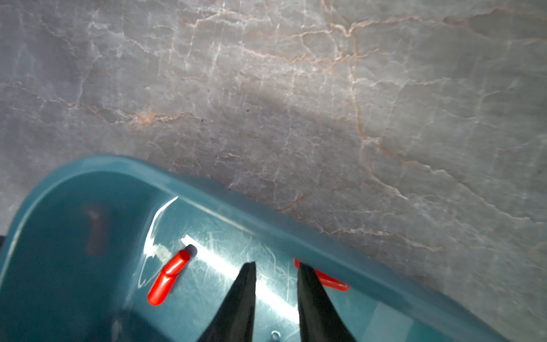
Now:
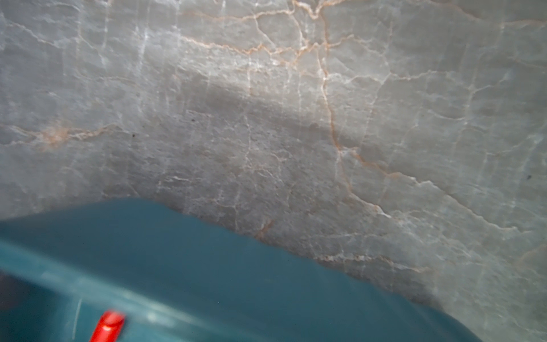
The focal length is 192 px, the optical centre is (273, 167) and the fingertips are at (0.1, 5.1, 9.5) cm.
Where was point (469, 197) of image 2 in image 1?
[481, 186]
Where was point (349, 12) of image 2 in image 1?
[376, 32]
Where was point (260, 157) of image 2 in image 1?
[298, 141]
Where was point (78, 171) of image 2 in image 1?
[158, 145]
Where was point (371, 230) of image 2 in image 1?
[389, 210]
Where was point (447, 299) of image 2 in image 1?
[460, 279]
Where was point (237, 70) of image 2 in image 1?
[284, 74]
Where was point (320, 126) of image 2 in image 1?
[348, 120]
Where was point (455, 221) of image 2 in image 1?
[468, 207]
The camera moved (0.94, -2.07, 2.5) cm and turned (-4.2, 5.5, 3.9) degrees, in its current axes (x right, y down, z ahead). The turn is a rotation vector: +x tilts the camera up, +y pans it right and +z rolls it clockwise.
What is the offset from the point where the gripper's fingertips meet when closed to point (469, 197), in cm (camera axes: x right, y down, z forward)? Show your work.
In image 1: (481, 186)
Lens distortion: small
With the camera's turn undone = (481, 186) rotated by (4.2, -5.5, -3.9) degrees = (445, 159)
Disparity in y = 159 - 197 = -38 px
Pixels from centre = 159 - 167 = -8 px
Depth = (focal length · move down - pixels from centre · move ahead) / disparity = (192 · (-2.07) - (-8) · 2.5) / (-38) = (-397.44 - (-20)) / (-38) = -377.44 / (-38) = 9.9 cm
Right of the camera = (x - centre x) · depth / focal length = (469 - 273) · 9.9 / 192 = 10.1 cm
Down from the camera = (y - centre y) · depth / focal length = (197 - 167) · 9.9 / 192 = 1.5 cm
From the fingertips = (right, down, depth) - fingertips = (10.1, 1.5, 9.9) - (0.1, 5.1, 9.5) = (10.0, -3.6, 0.4) cm
Would closing now pinch that exact spot? no
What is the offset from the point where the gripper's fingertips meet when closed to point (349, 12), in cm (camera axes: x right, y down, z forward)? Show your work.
In image 1: (376, 32)
Lens distortion: small
With the camera's turn undone = (376, 32) rotated by (4.2, -5.5, -3.9) degrees = (349, 10)
Disparity in y = 10 - 12 = -2 px, too small to triangulate
Depth by eye ≈ 9.5 cm
Right of the camera ≈ 3.7 cm
Down from the camera ≈ -7.1 cm
From the fingertips = (right, down, depth) - fingertips = (3.7, -7.1, 9.5) - (0.1, 5.1, 9.5) = (3.6, -12.2, 0.0) cm
Would closing now pinch that exact spot? no
